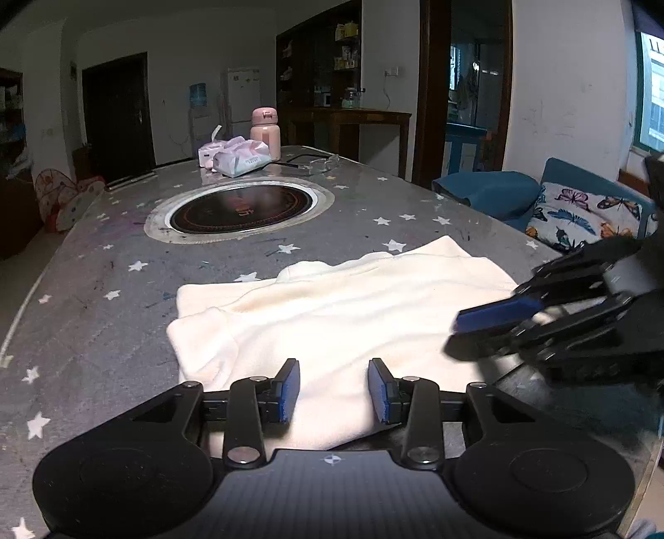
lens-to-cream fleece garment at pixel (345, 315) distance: 0.20 metres.
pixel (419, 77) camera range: 1.99 metres.
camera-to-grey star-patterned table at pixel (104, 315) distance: 0.23 metres.
